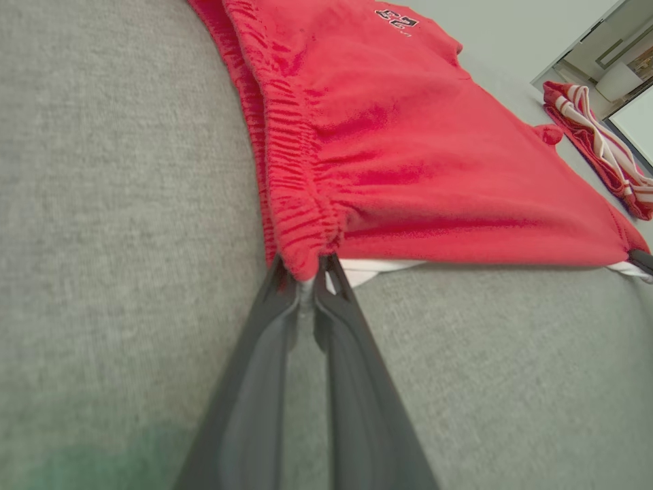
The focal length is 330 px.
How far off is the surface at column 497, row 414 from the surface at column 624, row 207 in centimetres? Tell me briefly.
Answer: Around 38.0 cm.
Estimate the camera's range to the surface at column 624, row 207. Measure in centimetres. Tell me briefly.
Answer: The camera is 37.9 cm from the surface at column 624, row 207.
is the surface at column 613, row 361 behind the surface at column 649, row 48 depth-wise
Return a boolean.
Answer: false
